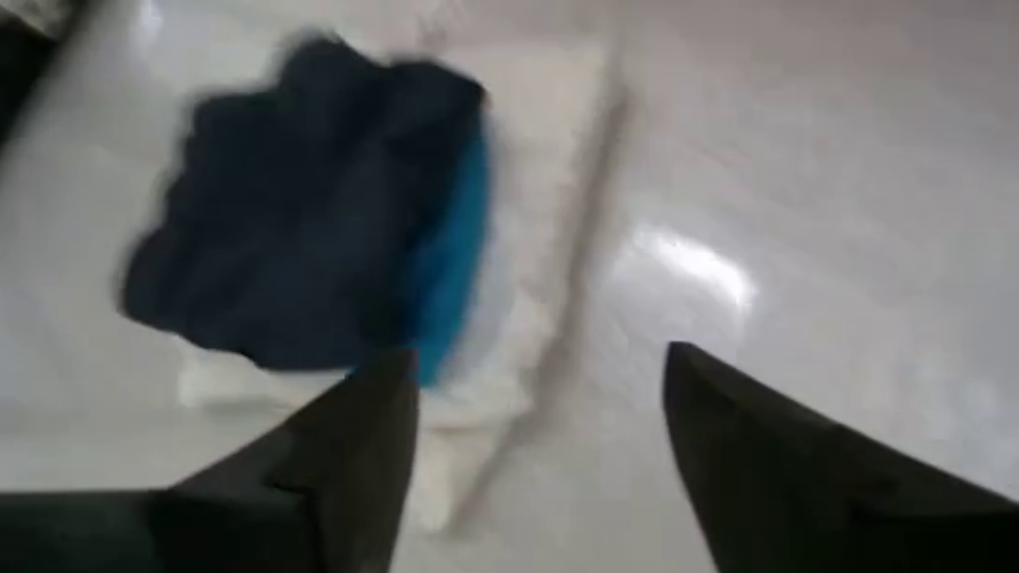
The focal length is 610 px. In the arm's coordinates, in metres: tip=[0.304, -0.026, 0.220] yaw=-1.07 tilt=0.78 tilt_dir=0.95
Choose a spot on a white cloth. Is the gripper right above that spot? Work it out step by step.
White cloth: at (545, 78)
Spot straight below the gripper: (680, 437)
Offset right in the image ≈ -0.058 m
Offset up in the image ≈ 0.215 m
Image right, in the arm's axes = (cos(yaw), sin(yaw)) = (cos(-1.07), sin(-1.07)) = (0.480, -0.877)
Image up, in the arm's axes = (-sin(yaw), cos(yaw)) = (0.877, 0.480)
Move = offset right × image right + offset up × image up = -0.058 × (0.480, -0.877) + 0.215 × (0.877, 0.480) = (0.161, 0.154) m
Target = tip + move = (0.304, -0.026) + (0.161, 0.154) = (0.465, 0.128) m
Distance to move = √(0.161² + 0.154²) = 0.223 m
Lined up (within 0.02 m)? 0.223 ≥ 0.02, so no
